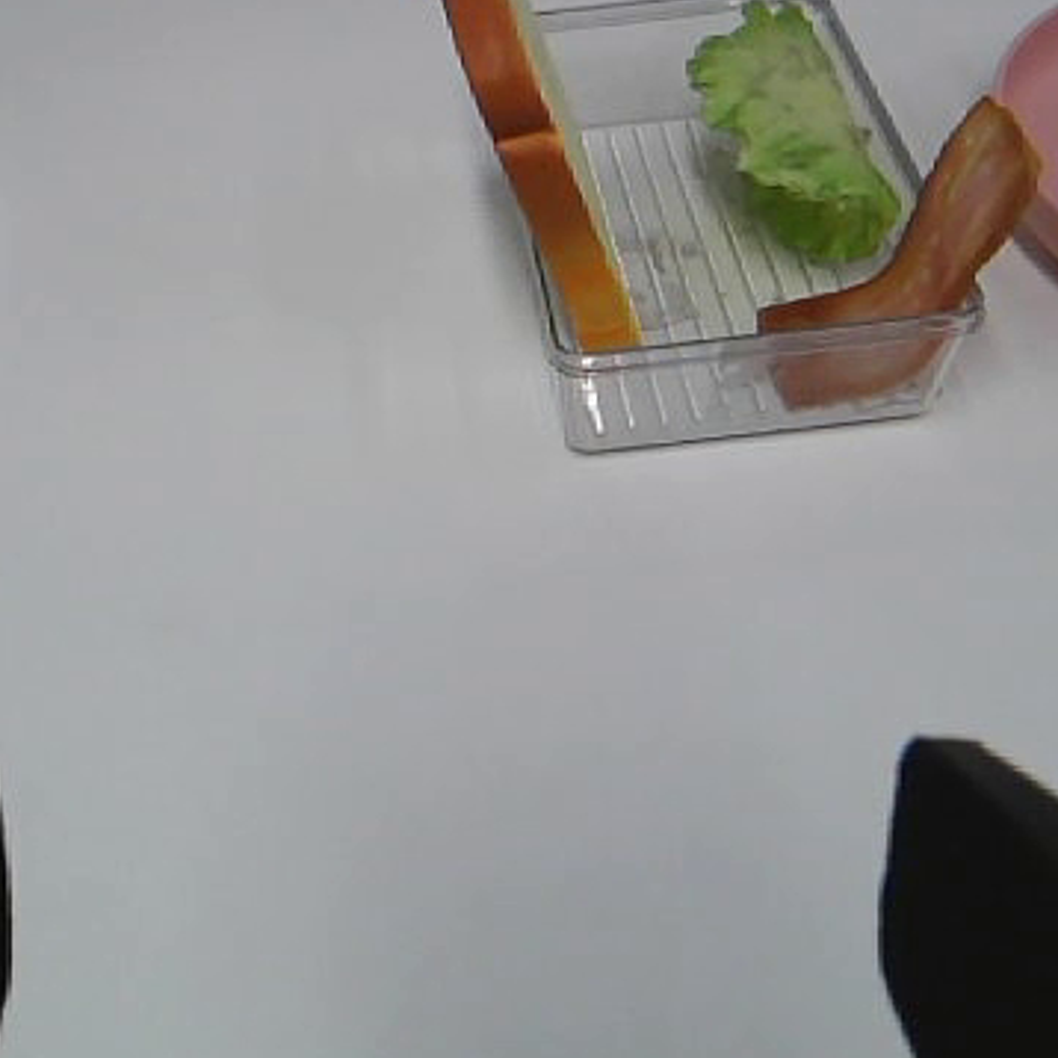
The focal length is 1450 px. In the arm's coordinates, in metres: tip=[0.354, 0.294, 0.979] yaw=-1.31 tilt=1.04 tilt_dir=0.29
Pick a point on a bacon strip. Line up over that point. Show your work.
Bacon strip: at (920, 264)
Where the gripper would land: below the picture
Error right in the picture: about 0.150 m
Error up in the picture: about 0.292 m
Picture right, in the arm's axes = (cos(yaw), sin(yaw)) = (cos(-1.31), sin(-1.31)) = (0.258, -0.966)
Picture up, in the arm's axes = (-sin(yaw), cos(yaw)) = (0.966, 0.258)
Move = error right * picture right + error up * picture up = 0.150 * (0.258, -0.966) + 0.292 * (0.966, 0.258) = (0.321, -0.070) m
Target = tip + move = (0.354, 0.294) + (0.321, -0.070) = (0.675, 0.224) m
Distance to move = sqrt(0.321^2 + (-0.070)^2) = 0.329 m
Already lined up (within 0.02 m)? 0.329 >= 0.02, so no
